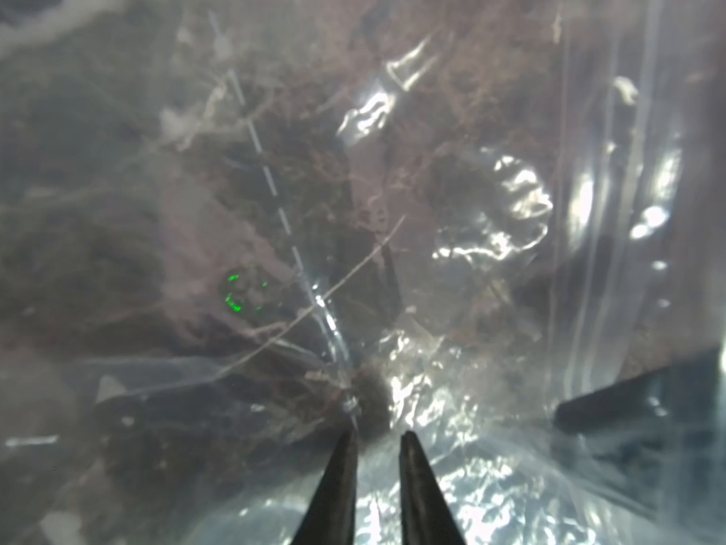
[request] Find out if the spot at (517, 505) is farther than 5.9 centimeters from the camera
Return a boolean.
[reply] True
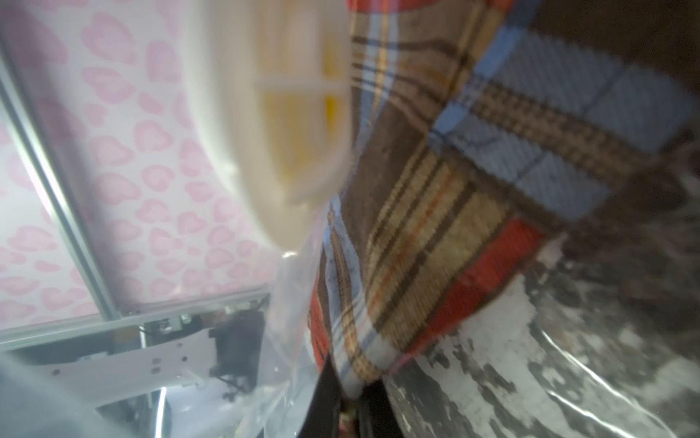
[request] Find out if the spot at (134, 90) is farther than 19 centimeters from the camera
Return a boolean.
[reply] True
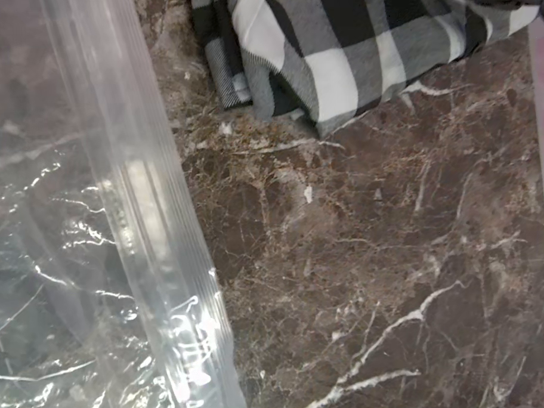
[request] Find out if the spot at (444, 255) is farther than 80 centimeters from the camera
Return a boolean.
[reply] False
